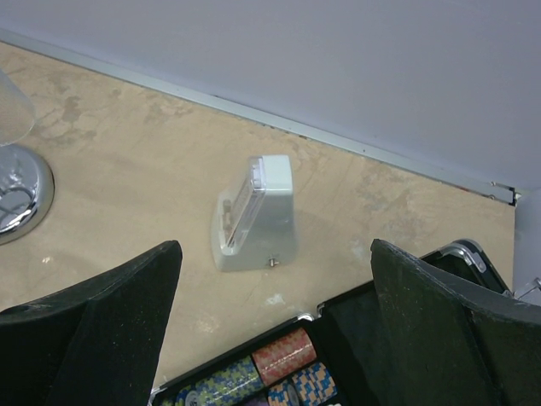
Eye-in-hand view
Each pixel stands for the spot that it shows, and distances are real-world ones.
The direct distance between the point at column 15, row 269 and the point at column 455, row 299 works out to 51.2cm.
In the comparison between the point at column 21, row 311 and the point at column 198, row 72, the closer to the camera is the point at column 21, row 311.
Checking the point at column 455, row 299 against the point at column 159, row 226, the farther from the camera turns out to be the point at column 159, row 226.
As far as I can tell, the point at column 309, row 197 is 49.6cm from the camera.
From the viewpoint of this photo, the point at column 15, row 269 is 42.8cm away.
